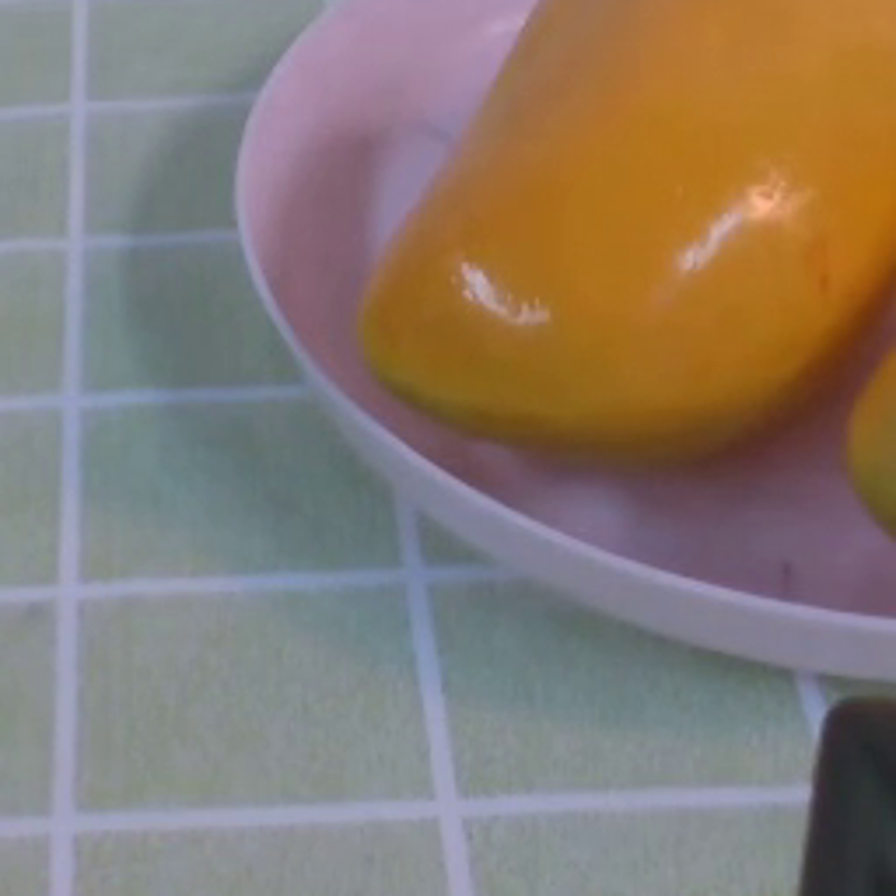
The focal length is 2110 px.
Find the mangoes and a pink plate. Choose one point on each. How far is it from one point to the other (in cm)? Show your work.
Mangoes: pixel (691, 173), depth ≈ 27.7 cm
Pink plate: pixel (288, 243), depth ≈ 33.6 cm
Difference in the image plane ≈ 4.9 cm
Depth difference = 33.6 - 27.7 = 5.9 cm
Total distance = √(difference in the image plane² + depth difference²) = √(4.9² + 5.9²) = 7.7 cm
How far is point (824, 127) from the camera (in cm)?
28.1
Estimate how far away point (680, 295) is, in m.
0.273
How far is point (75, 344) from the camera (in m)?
0.337
